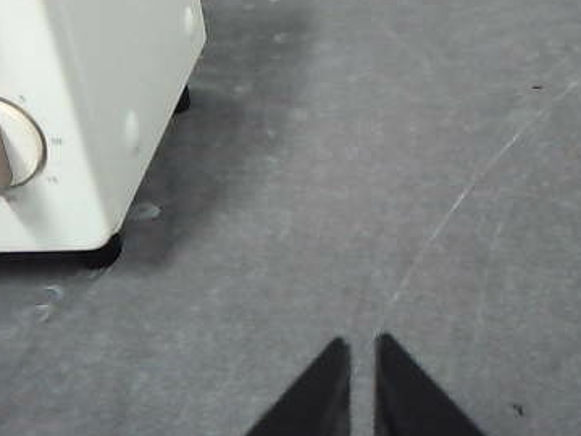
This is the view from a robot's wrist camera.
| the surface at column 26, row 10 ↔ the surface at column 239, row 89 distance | 23.1 cm |
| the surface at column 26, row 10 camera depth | 24.0 cm |
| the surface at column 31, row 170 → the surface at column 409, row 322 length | 15.4 cm |
